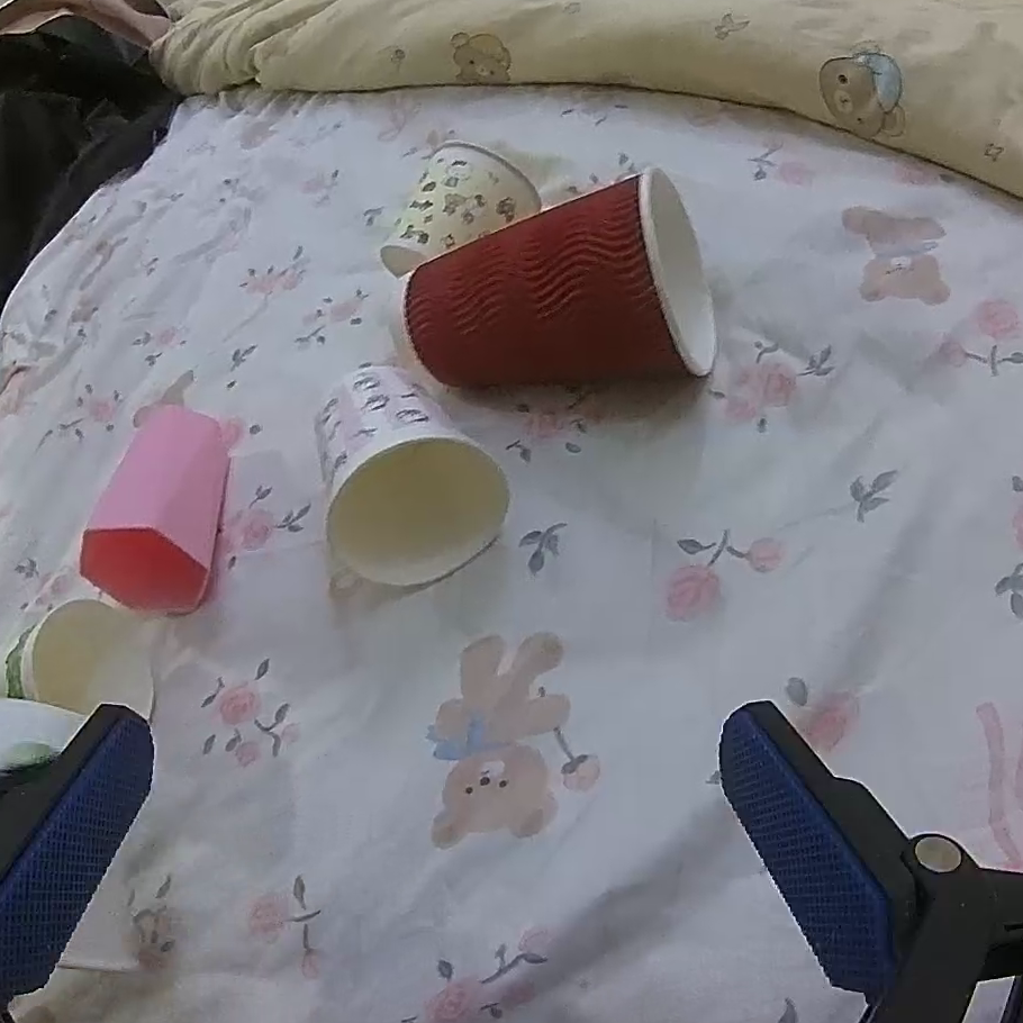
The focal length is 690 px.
the flower-print cup at column 416, row 498 - width (centimetres)	8.5
more distant: the white cup at column 84, row 655 or the flower-print cup at column 416, row 498	white cup
the dark red ribbed cup at column 590, row 290 distance to camera (centimetres)	24.0
